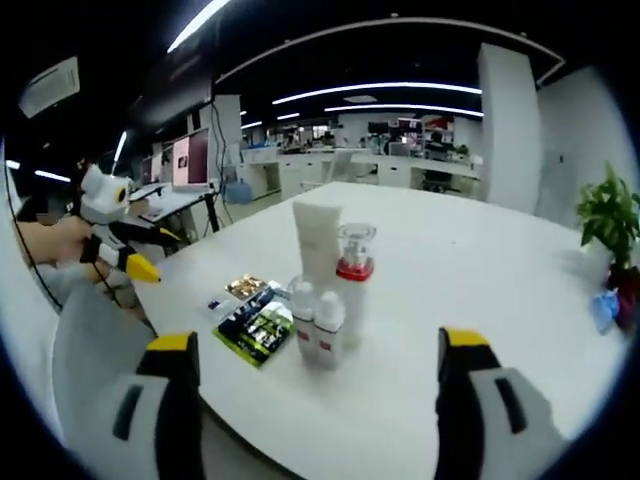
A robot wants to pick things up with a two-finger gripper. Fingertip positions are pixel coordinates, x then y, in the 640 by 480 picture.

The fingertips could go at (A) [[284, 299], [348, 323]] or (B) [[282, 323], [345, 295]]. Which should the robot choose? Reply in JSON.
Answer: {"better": "A", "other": "blocked"}

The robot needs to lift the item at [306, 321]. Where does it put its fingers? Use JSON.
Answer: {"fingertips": [[285, 298], [349, 320]]}

